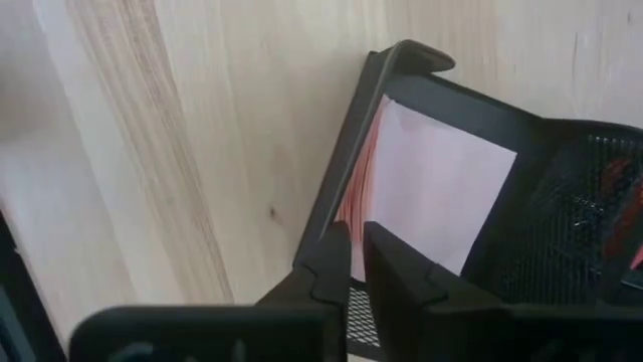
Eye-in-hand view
Query: Quick one: depth of the spot at (x=123, y=302), in inches? No need to be exact. Format: JSON
Result: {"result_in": 6}
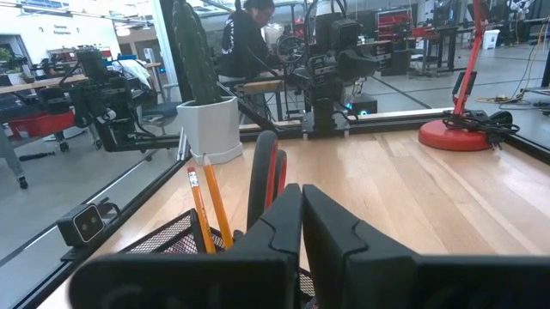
Query: Quick one: depth of the spot at (x=371, y=57), in inches? No need to be exact. Format: JSON
Result: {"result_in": 21}
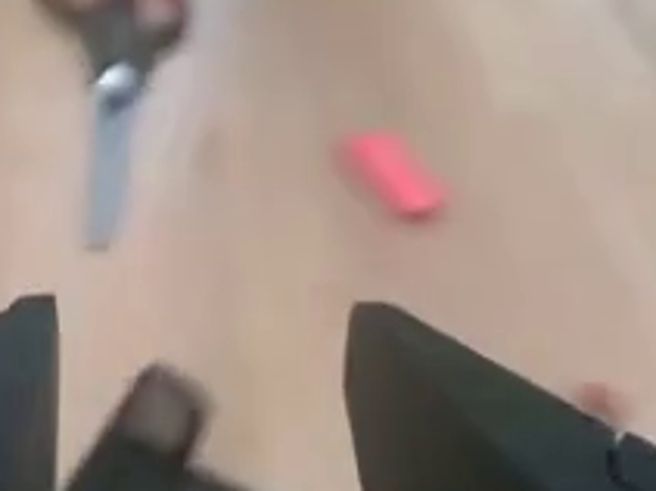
Query: Quick one: depth of the spot at (x=368, y=51), in inches? No need to be exact. Format: JSON
Result: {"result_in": 20}
